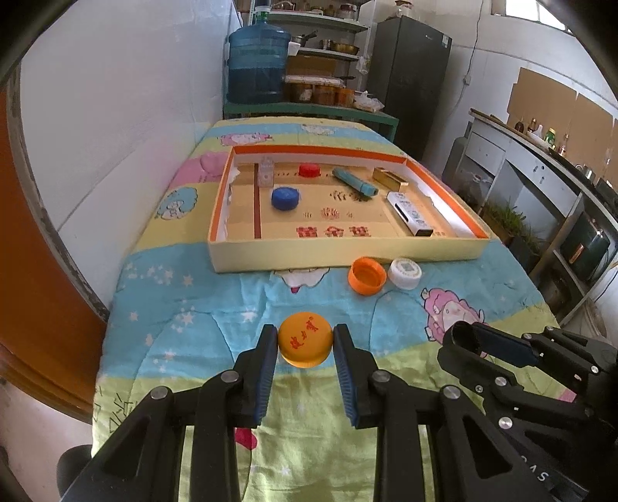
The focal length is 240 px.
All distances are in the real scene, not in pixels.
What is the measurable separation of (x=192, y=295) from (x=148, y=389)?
8.1 centimetres

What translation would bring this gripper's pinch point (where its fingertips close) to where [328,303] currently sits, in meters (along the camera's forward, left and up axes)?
(0.048, -0.017, 0.009)

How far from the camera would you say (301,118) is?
25.47 inches

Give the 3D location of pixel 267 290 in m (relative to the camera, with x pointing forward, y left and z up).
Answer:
(0.177, 0.029, -0.016)

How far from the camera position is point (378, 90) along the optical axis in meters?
1.581

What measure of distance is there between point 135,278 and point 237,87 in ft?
3.292

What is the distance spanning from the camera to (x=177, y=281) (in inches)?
6.86

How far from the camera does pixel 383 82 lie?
148.0 centimetres

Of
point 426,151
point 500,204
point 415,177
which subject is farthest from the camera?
point 426,151

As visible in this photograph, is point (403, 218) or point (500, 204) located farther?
point (500, 204)

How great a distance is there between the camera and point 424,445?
0.101 meters

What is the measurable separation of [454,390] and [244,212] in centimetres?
23.4

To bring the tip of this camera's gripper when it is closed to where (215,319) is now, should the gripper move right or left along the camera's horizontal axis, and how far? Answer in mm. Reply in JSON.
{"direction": "left", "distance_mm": 64}

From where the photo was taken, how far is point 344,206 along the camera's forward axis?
26.8cm

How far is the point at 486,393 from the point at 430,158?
8.420 feet

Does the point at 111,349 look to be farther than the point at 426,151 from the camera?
No

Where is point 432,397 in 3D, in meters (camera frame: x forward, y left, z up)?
(0.069, -0.046, -0.047)

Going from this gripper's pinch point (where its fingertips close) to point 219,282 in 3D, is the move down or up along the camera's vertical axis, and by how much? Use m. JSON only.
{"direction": "up", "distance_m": 0.025}

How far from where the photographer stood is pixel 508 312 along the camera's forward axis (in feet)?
0.619

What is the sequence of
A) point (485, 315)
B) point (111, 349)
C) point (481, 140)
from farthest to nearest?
point (481, 140) → point (485, 315) → point (111, 349)

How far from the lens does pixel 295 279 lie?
18.7 cm

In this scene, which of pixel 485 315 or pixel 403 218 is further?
pixel 403 218

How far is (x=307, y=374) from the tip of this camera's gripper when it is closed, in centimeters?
3.2

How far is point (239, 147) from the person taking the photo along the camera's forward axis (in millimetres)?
314

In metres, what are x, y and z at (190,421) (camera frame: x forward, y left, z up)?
(0.064, 0.041, -0.054)

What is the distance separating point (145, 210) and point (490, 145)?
1.587 m

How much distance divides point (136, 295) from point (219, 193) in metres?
0.124
